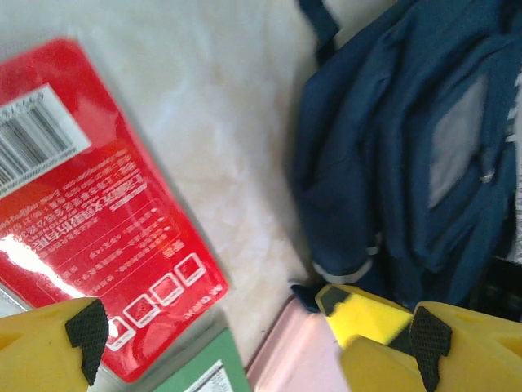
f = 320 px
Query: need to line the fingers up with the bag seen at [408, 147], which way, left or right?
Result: right
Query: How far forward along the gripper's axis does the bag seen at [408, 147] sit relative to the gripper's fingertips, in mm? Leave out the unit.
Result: 112
